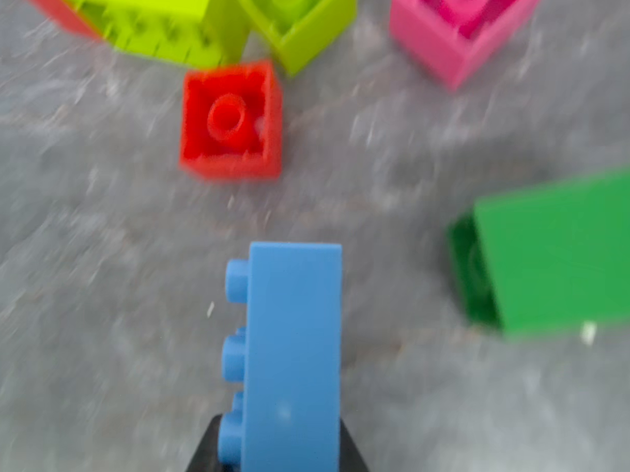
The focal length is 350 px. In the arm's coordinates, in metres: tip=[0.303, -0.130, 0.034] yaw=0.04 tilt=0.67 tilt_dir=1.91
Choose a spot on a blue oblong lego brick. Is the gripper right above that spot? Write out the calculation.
Blue oblong lego brick: pixel (290, 360)
Where the gripper would land: (291, 406)
Error right in the picture ≈ 0.011 m
Error up in the picture ≈ 0.024 m
Picture right, in the arm's axes = (cos(yaw), sin(yaw)) = (cos(0.04), sin(0.04)) = (0.999, 0.040)
Picture up, in the arm's axes = (-sin(yaw), cos(yaw)) = (-0.040, 0.999)
Move = error right × picture right + error up × picture up = 0.011 × (0.999, 0.040) + 0.024 × (-0.040, 0.999) = (0.010, 0.024) m
New position = tip + move = (0.303, -0.130) + (0.010, 0.024) = (0.313, -0.106) m
Length of the move = √(0.010² + 0.024²) = 0.026 m
Lined up (within 0.02 m)? 0.026 ≥ 0.02, so no
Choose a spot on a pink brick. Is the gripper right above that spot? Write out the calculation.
Pink brick: pixel (471, 1)
Where the gripper would land: (291, 406)
Error right in the picture ≈ 0.063 m
Error up in the picture ≈ 0.122 m
Picture right, in the arm's axes = (cos(yaw), sin(yaw)) = (cos(0.04), sin(0.04)) = (0.999, 0.040)
Picture up, in the arm's axes = (-sin(yaw), cos(yaw)) = (-0.040, 0.999)
Move = error right × picture right + error up × picture up = 0.063 × (0.999, 0.040) + 0.122 × (-0.040, 0.999) = (0.058, 0.124) m
New position = tip + move = (0.303, -0.130) + (0.058, 0.124) = (0.361, -0.006) m
Length of the move = √(0.058² + 0.124²) = 0.137 m
Lined up (within 0.02 m)? 0.137 ≥ 0.02, so no
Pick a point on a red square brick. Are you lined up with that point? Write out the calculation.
Red square brick: pixel (231, 119)
Where the gripper would land: (291, 406)
Error right in the picture ≈ -0.016 m
Error up in the picture ≈ 0.094 m
Picture right, in the arm's axes = (cos(yaw), sin(yaw)) = (cos(0.04), sin(0.04)) = (0.999, 0.040)
Picture up, in the arm's axes = (-sin(yaw), cos(yaw)) = (-0.040, 0.999)
Move = error right × picture right + error up × picture up = -0.016 × (0.999, 0.040) + 0.094 × (-0.040, 0.999) = (-0.020, 0.093) m
New position = tip + move = (0.303, -0.130) + (-0.020, 0.093) = (0.283, -0.037) m
Length of the move = √((-0.020)² + 0.093²) = 0.095 m
Lined up (within 0.02 m)? 0.095 ≥ 0.02, so no
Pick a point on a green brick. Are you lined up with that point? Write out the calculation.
Green brick: pixel (578, 253)
Where the gripper would land: (291, 406)
Error right in the picture ≈ 0.077 m
Error up in the picture ≈ 0.045 m
Picture right, in the arm's axes = (cos(yaw), sin(yaw)) = (cos(0.04), sin(0.04)) = (0.999, 0.040)
Picture up, in the arm's axes = (-sin(yaw), cos(yaw)) = (-0.040, 0.999)
Move = error right × picture right + error up × picture up = 0.077 × (0.999, 0.040) + 0.045 × (-0.040, 0.999) = (0.075, 0.048) m
New position = tip + move = (0.303, -0.130) + (0.075, 0.048) = (0.378, -0.082) m
Length of the move = √(0.075² + 0.048²) = 0.089 m
Lined up (within 0.02 m)? 0.089 ≥ 0.02, so no
